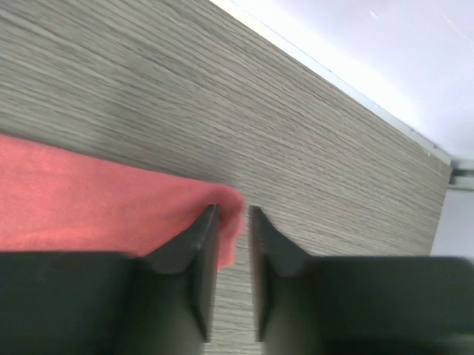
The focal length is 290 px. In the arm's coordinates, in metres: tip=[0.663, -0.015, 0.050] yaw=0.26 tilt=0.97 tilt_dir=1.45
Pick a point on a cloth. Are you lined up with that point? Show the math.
Cloth: pixel (67, 200)
Where the gripper would land if lowered straight down: (220, 209)
Gap right in the image ≈ -0.075 m
Gap up in the image ≈ 0.007 m
Image right, in the arm's axes = (cos(yaw), sin(yaw)) = (cos(0.26), sin(0.26)) = (0.966, 0.257)
Image up, in the arm's axes = (-sin(yaw), cos(yaw)) = (-0.257, 0.966)
Move = gap right · image right + gap up · image up = -0.075 · (0.966, 0.257) + 0.007 · (-0.257, 0.966) = (-0.074, -0.013) m
Goal = tip + move = (0.663, -0.015) + (-0.074, -0.013) = (0.589, -0.028) m
Distance to move = √((-0.074)² + (-0.013)²) = 0.075 m
Lined up (within 0.02 m)? 0.075 ≥ 0.02, so no
